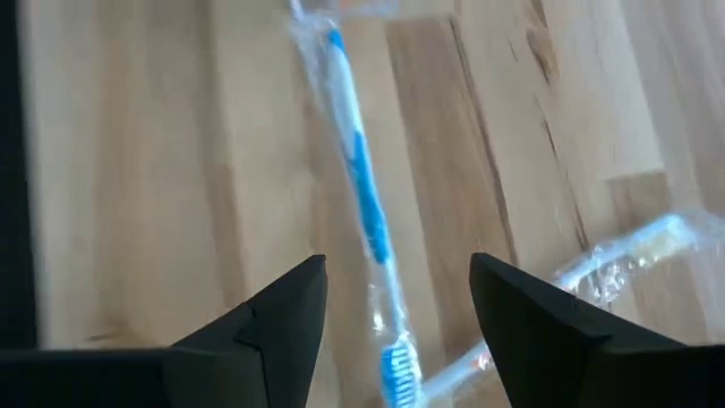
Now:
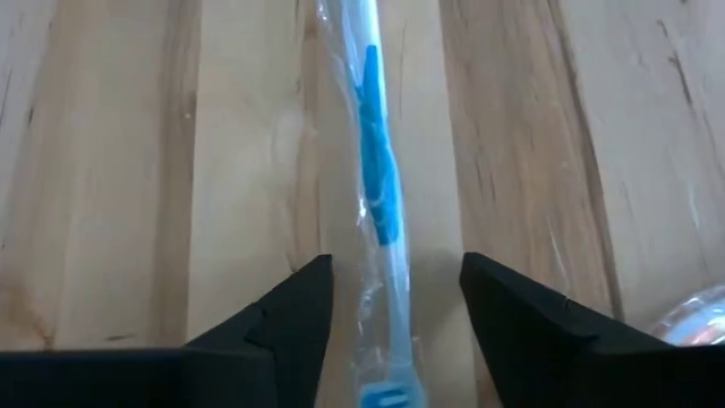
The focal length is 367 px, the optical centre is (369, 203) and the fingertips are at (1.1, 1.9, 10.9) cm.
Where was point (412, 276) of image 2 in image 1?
[401, 283]
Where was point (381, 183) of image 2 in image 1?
[374, 225]
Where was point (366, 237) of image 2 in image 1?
[368, 259]
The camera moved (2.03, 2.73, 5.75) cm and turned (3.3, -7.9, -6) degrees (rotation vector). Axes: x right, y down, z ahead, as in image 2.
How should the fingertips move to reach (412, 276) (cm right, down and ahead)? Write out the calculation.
Match in image 1: (401, 283)
Lens distortion: small
Without the rotation = (401, 283) rotated by (-3.3, 7.9, 6) degrees = (444, 313)
Shift in y = 313 − 276 = 37 px
Pixels from centre = 313 − 203 = 110 px
Depth = (focal length × move down − pixels from centre × move ahead) / shift = (367 × 2.73 − 110 × 5.75) / 37 = (1001.91 − 632.5) / 37 = 369.41 / 37 = 10.0 cm
Right of the camera = (x − centre x) × depth / focal length = (412 − 369) × 10.0 / 367 = 1.2 cm
Down from the camera = (y − centre y) × depth / focal length = (276 − 203) × 10.0 / 367 = 2.0 cm
Offset = (right, down, depth) − fingertips = (1.2, 2.0, 10.0) − (1.1, 1.9, 10.9) = (0.1, 0.1, -0.9) cm
Would the fingertips close on that exact spot? yes
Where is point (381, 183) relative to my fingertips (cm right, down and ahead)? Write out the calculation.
Match in image 1: (374, 225)
Lens distortion: small
Without the rotation = (374, 225) rotated by (-3.3, 7.9, 6) degrees = (422, 250)
Shift in y = 250 − 183 = 67 px
Pixels from centre = 250 − 203 = 47 px
Depth = (focal length × move down − pixels from centre × move ahead) / shift = (367 × 2.73 − 47 × 5.75) / 67 = (1001.91 − 270.25) / 67 = 731.66 / 67 = 10.9 cm
Right of the camera = (x − centre x) × depth / focal length = (381 − 369) × 10.9 / 367 = 0.4 cm
Down from the camera = (y − centre y) × depth / focal length = (183 − 203) × 10.9 / 367 = -0.6 cm
Offset = (right, down, depth) − fingertips = (0.4, -0.6, 10.9) − (1.1, 1.9, 10.9) = (-0.7, -2.5, 0.0) cm
Would the fingertips close on that exact spot? no
